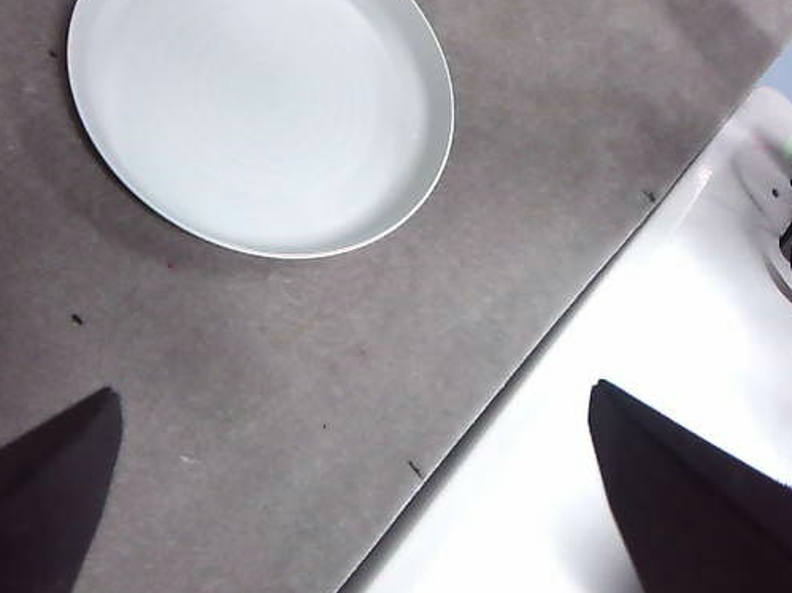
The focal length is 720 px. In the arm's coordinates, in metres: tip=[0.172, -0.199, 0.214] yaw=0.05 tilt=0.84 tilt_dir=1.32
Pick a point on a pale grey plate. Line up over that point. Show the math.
Pale grey plate: pixel (259, 80)
Where the gripper would land: (213, 499)
Gap right in the image ≈ 0.005 m
Gap up in the image ≈ 0.194 m
Image right, in the arm's axes = (cos(yaw), sin(yaw)) = (cos(0.05), sin(0.05)) = (0.999, 0.050)
Image up, in the arm's axes = (-sin(yaw), cos(yaw)) = (-0.050, 0.999)
Move = gap right × image right + gap up × image up = 0.005 × (0.999, 0.050) + 0.194 × (-0.050, 0.999) = (-0.005, 0.194) m
Goal = tip + move = (0.172, -0.199) + (-0.005, 0.194) = (0.167, -0.005) m
Distance to move = √((-0.005)² + 0.194²) = 0.194 m
Already lined up (within 0.02 m)? 0.194 ≥ 0.02, so no
